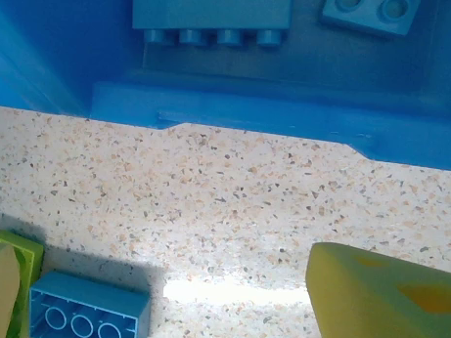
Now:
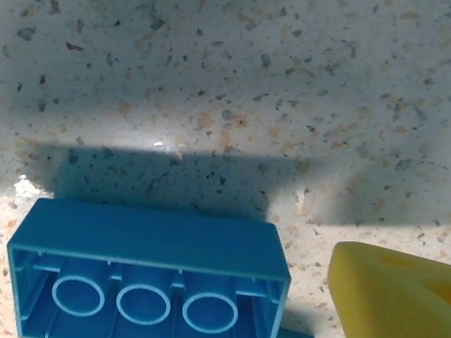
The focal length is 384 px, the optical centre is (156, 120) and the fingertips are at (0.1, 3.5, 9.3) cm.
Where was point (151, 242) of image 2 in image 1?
[89, 293]
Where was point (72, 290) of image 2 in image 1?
[53, 315]
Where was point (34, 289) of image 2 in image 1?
[39, 314]
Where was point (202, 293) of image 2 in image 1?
[105, 323]
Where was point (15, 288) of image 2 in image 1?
[29, 309]
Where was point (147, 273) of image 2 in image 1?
[84, 309]
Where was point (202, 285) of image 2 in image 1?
[106, 318]
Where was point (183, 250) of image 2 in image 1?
[98, 299]
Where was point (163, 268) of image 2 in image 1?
[89, 304]
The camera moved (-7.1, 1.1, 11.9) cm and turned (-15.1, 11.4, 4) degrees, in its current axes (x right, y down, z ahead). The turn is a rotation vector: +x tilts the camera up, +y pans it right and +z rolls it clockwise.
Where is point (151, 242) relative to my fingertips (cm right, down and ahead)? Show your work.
Same point in image 1: (89, 293)
Lens distortion: small
Corrected for the turn = (89, 293) rotated by (15.1, -11.4, -4) degrees = (24, 194)
Disparity in x = 24 - 151 = -127 px
Pixels from centre = 24 - 156 = -132 px
Depth = (focal length * move right - pixels from centre * move ahead) / disparity = (384 * (-7.1) - (-132) * 11.9) / (-127) = (-2726.4 - (-1570.8)) / (-127) = -1155.6 / (-127) = 9.1 cm
Right of the camera = (x - centre x) * depth / focal length = (151 - 156) * 9.1 / 384 = -0.1 cm
Down from the camera = (y - centre y) * depth / focal length = (242 - 120) * 9.1 / 384 = 2.9 cm
From the fingertips = (right, down, depth) - fingertips = (-0.1, 2.9, 9.1) - (0.1, 3.5, 9.3) = (-0.2, -0.6, -0.2) cm
Would the fingertips close on that exact spot? yes
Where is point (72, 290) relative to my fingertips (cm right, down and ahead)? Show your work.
Same point in image 1: (53, 315)
Lens distortion: small
Corrected for the turn = (53, 315) rotated by (15.1, -11.4, -4) degrees = (-10, 218)
Disparity in x = -10 - 72 = -82 px
Pixels from centre = -10 - 156 = -166 px
Depth = (focal length * move right - pixels from centre * move ahead) / disparity = (384 * (-7.1) - (-166) * 11.9) / (-82) = (-2726.4 - (-1975.4)) / (-82) = -751 / (-82) = 9.2 cm
Right of the camera = (x - centre x) * depth / focal length = (72 - 156) * 9.2 / 384 = -2.0 cm
Down from the camera = (y - centre y) * depth / focal length = (290 - 120) * 9.2 / 384 = 4.1 cm
From the fingertips = (right, down, depth) - fingertips = (-2.0, 4.1, 9.2) - (0.1, 3.5, 9.3) = (-2.1, 0.6, -0.1) cm
Would the fingertips close on that exact spot? maybe
